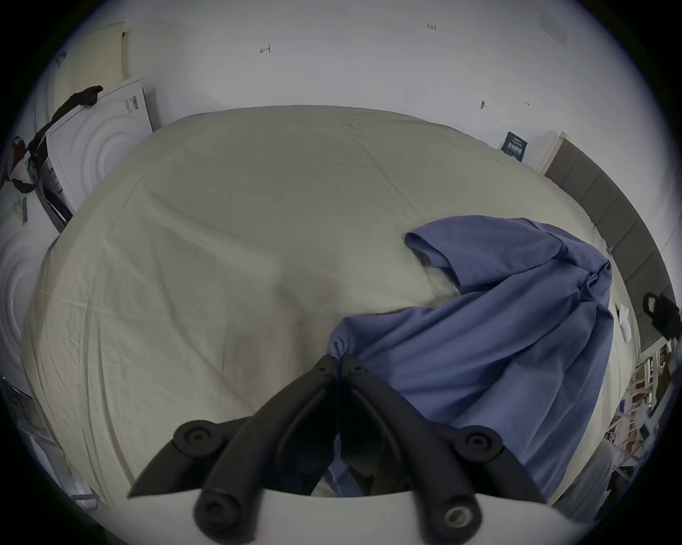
Comparing the point at 318,339 with the point at 348,135, the nearer to the camera is the point at 318,339.
The Euclidean distance from the point at 386,369 to the point at 357,230 measures 12.6 cm.
The distance between the lens and the point at 389,160 is 29.1 cm.
In camera coordinates, the point at 357,230 has a depth of 18.9 cm.
Between the point at 386,369 and the point at 474,277, the nearer to the camera turns out to be the point at 386,369.
From the viewpoint of this photo, the point at 220,271 is 15.0 cm away.
As the crow flies, the point at 389,160 to the point at 348,135 is 13.1 cm.
